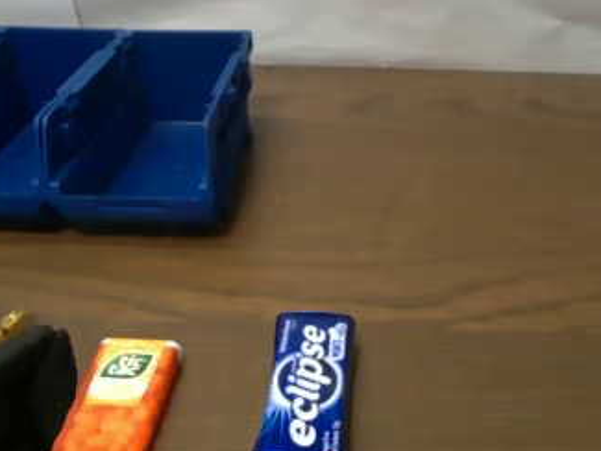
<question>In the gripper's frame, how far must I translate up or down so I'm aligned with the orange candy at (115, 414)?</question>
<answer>down by 14.5 centimeters</answer>
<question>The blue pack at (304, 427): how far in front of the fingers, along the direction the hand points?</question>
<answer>approx. 8.4 centimeters</answer>
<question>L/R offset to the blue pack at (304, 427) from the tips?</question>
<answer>left by 2.4 centimeters</answer>
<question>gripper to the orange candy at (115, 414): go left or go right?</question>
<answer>left</answer>
